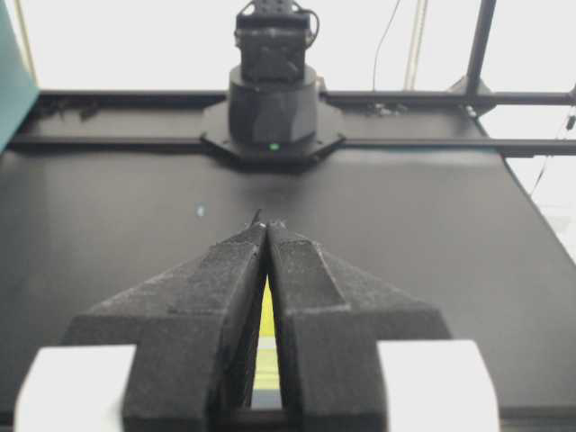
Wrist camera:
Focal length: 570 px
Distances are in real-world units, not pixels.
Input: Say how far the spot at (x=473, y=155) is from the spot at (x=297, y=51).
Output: The distance is about 0.302 m.
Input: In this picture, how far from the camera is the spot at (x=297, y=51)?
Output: It's about 0.690 m away.
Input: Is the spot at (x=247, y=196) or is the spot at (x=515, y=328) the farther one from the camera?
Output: The spot at (x=247, y=196) is further away.
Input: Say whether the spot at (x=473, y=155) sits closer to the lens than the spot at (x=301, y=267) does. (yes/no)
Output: No.
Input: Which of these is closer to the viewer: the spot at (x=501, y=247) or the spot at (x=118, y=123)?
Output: The spot at (x=501, y=247), by the look of it.
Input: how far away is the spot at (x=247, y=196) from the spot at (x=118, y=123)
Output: 0.325 m or so.
